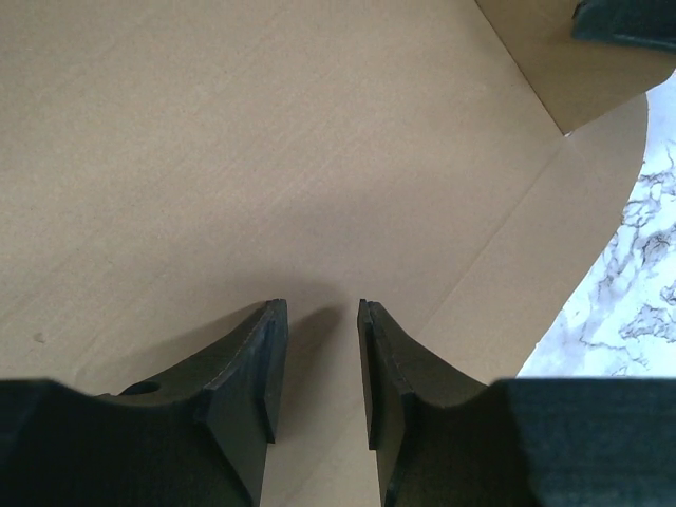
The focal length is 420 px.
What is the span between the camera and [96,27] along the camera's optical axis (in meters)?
0.129

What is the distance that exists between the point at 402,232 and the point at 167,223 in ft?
0.297

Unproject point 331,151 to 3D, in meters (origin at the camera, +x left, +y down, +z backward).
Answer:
(0.004, -0.041, -0.159)

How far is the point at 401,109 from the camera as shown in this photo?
0.170 metres

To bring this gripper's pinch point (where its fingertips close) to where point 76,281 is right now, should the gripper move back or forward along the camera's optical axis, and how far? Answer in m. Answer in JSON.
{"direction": "back", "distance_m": 0.020}

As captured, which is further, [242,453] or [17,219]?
[17,219]

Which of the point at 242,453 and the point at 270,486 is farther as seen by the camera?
the point at 270,486

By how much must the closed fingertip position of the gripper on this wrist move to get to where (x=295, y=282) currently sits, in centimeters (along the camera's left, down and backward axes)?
(1.1, -1.0, -0.6)

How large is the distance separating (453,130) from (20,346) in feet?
0.579

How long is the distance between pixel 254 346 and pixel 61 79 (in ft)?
0.340

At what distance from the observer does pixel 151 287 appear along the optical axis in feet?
0.450

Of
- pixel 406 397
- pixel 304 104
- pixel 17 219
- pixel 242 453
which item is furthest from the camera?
pixel 304 104

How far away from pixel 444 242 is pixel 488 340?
53 mm

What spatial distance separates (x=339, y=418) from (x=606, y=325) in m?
0.164

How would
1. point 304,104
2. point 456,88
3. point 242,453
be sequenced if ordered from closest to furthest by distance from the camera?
point 242,453, point 304,104, point 456,88

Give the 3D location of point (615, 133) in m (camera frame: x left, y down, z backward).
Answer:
(-0.148, -0.067, -0.221)

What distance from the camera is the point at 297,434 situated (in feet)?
0.525

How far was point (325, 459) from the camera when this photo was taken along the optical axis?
160 millimetres

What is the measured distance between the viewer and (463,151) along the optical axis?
0.181 meters

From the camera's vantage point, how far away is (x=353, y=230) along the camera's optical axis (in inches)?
6.45

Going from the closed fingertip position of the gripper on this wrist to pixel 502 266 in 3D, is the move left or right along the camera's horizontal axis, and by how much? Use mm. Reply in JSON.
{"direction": "right", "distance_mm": 82}

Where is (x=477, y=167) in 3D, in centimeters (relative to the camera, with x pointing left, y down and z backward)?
(-6.1, -4.1, -18.5)

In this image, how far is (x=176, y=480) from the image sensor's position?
61mm

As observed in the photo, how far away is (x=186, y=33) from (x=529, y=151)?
0.155 meters

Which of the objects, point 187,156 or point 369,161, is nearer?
point 187,156

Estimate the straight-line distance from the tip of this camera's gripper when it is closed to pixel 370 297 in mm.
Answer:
26

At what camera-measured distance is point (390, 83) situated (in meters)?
0.168
